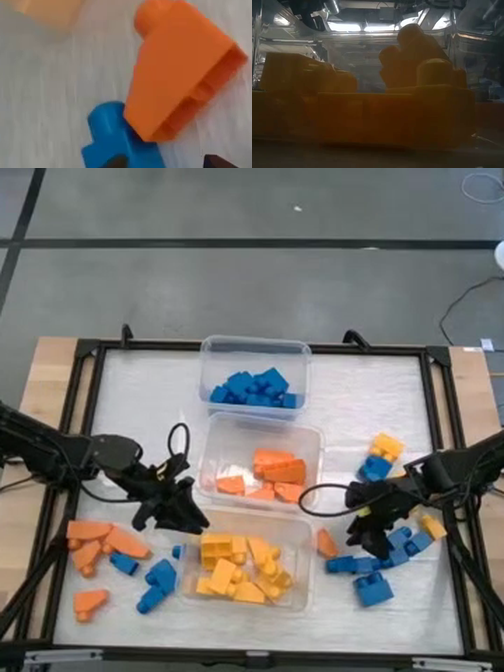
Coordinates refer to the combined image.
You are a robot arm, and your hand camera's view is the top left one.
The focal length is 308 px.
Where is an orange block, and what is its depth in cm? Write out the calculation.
Pixel: (181, 69)
Endpoints: (125, 105), (207, 18)
Size in pixels = √((207 − 125)² + (105 − 18)²) = 120 px
Real size ≈ 5.8 cm
Depth = focal length × real size ÷ size in pixels = 308 × 5.8 ÷ 120 = 14.9 cm
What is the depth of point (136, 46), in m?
0.20
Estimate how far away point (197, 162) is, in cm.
17.2
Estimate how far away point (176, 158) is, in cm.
17.8
